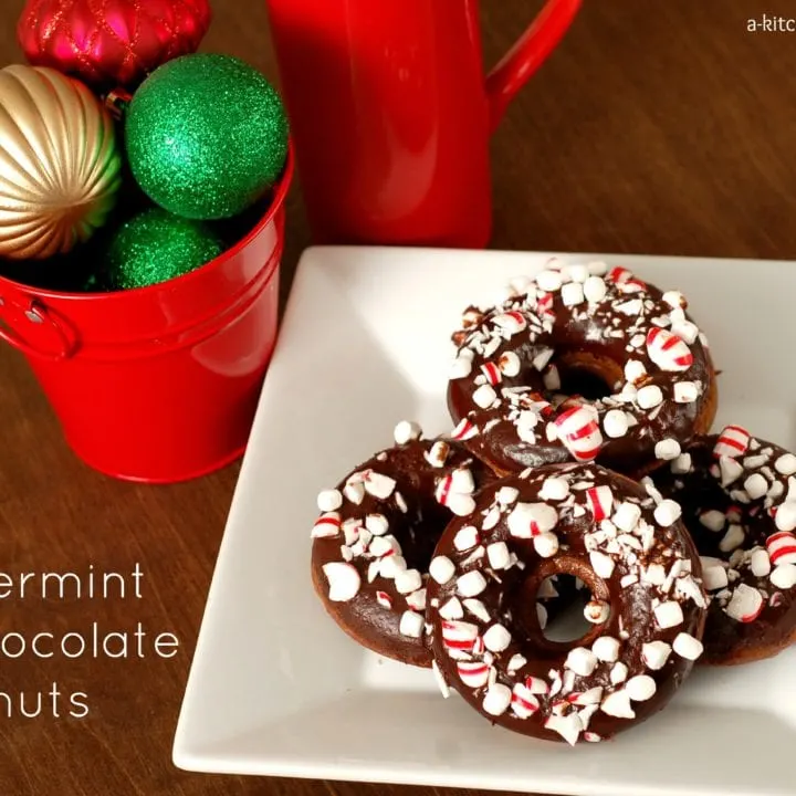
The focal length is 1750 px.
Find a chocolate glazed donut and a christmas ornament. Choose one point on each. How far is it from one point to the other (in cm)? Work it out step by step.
Chocolate glazed donut: pixel (617, 608), depth: about 53.3 cm
Christmas ornament: pixel (206, 136), depth: about 55.8 cm
Difference in the image plane: about 19.5 cm
Depth difference = 55.8 - 53.3 = 2.5 cm
Straight-line distance = sqrt(difference in the image plane^2 + depth difference^2) = sqrt(19.5^2 + 2.5^2) = 19.7 cm
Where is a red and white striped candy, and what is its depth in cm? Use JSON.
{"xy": [579, 432], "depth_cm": 55.6}
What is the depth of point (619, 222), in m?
0.71
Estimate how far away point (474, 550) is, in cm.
53.9
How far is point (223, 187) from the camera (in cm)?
56.7
